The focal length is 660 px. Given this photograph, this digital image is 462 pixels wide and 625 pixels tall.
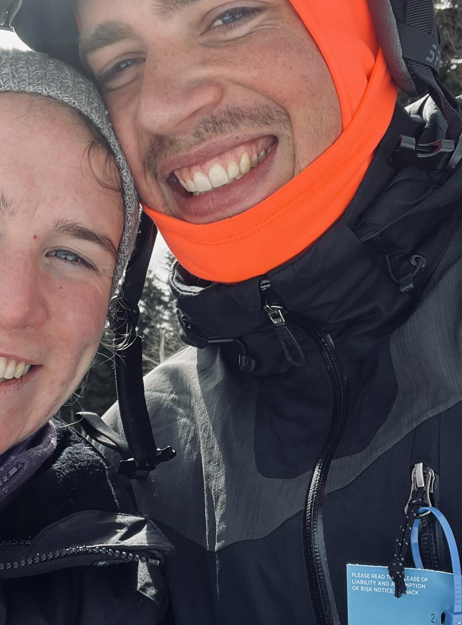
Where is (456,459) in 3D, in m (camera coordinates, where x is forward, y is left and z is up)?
(1.46, -0.50, -0.32)

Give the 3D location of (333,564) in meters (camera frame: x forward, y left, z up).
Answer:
(1.54, -0.24, -0.59)

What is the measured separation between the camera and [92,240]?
174cm

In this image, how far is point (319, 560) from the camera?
1540 millimetres

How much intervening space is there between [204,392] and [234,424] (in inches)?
8.7

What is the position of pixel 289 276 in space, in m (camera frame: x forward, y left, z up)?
(1.70, -0.15, 0.09)

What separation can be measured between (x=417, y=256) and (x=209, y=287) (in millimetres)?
559

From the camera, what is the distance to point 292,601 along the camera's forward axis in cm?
157

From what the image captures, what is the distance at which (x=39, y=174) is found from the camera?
1610 millimetres

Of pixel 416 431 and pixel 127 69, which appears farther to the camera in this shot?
pixel 127 69

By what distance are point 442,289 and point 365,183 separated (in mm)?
338

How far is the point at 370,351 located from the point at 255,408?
0.39 metres

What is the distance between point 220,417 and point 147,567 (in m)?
0.49

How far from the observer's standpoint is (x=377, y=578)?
1325 millimetres

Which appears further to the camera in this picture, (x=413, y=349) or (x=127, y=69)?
(x=127, y=69)

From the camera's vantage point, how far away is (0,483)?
1.60 m

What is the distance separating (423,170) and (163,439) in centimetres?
114

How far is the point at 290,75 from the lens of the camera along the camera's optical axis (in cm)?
177

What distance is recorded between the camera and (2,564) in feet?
4.67

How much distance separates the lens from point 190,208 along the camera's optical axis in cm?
189
